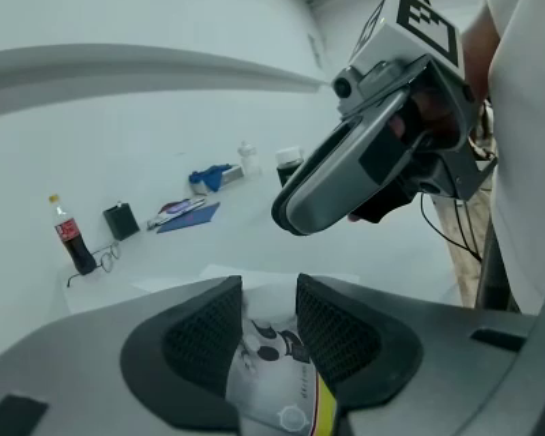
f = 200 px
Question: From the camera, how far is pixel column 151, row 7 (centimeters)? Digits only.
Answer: 54.7

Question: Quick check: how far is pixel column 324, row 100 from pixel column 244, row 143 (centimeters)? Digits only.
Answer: 271.2

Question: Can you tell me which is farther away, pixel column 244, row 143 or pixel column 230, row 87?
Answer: pixel column 230, row 87

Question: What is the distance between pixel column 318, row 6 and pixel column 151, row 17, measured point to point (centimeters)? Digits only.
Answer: 345.0

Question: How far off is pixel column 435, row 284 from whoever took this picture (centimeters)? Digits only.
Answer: 22.8

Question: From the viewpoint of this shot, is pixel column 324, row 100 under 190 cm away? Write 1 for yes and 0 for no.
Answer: 0

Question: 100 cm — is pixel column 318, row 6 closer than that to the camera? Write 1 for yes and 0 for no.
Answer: 0

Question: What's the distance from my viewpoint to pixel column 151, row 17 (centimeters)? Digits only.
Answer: 56.4

